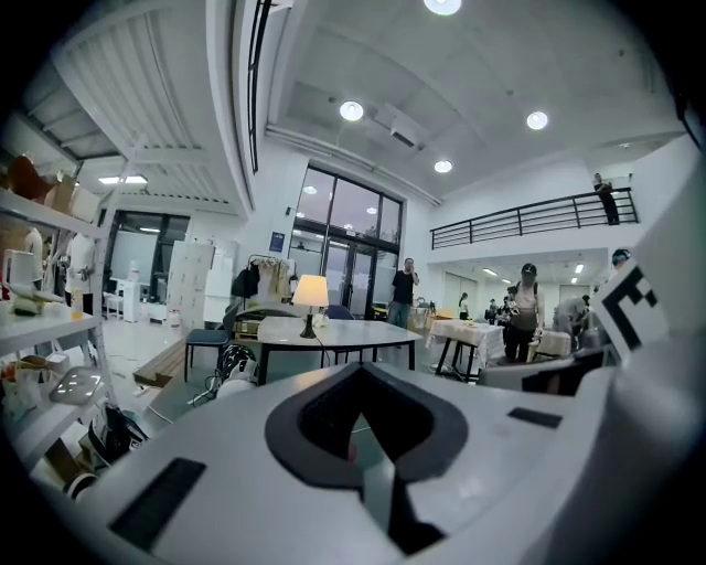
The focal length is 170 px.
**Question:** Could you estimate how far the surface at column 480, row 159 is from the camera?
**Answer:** 3.48 m

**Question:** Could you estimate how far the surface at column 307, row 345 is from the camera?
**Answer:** 0.85 m

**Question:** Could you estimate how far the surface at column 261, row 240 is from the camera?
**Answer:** 3.54 m

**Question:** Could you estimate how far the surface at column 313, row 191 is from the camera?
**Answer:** 4.35 m

